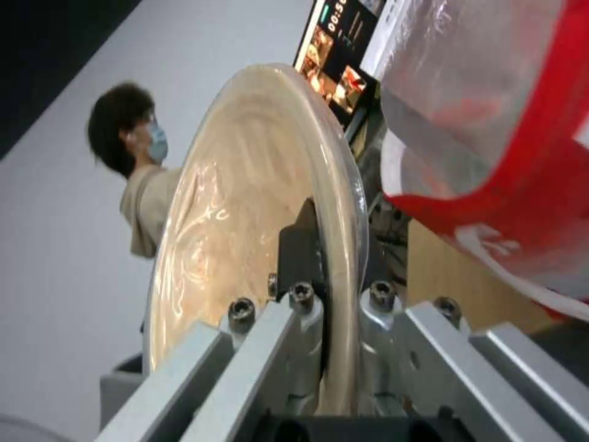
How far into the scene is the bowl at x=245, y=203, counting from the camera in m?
0.20
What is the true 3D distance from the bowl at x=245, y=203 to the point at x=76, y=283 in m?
2.90
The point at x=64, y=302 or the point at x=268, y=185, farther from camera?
point at x=64, y=302
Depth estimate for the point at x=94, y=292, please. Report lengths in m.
2.48
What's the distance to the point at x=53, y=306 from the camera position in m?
2.36
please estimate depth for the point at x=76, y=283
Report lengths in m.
2.46
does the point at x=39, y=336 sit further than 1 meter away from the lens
yep
